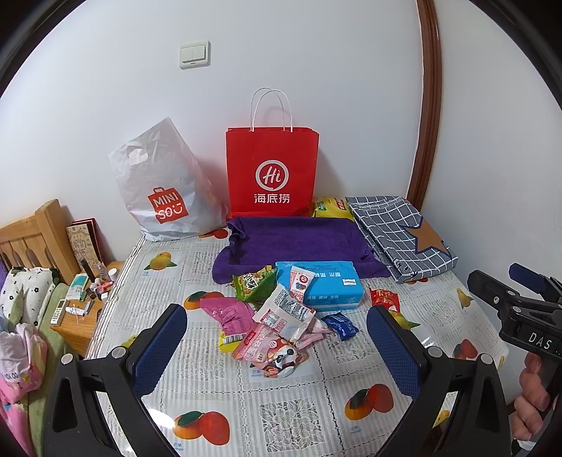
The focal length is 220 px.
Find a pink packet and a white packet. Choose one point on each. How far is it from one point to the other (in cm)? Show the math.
Pink packet: at (229, 311), depth ~ 30.8 cm
White packet: at (281, 313), depth ~ 29.8 cm
Offset across the image ~ 7.9 cm
Depth offset = 30.8 - 29.8 = 1.0 cm
Distance = sqrt(offset across the image**2 + depth offset**2) = sqrt(7.9**2 + 1.0**2) = 8.0 cm
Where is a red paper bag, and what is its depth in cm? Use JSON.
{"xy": [270, 162], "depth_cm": 51.1}
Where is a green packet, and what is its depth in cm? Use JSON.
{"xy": [254, 288], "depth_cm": 33.0}
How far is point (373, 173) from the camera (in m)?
0.691
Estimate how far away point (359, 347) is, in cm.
31.4
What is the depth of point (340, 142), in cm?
61.8
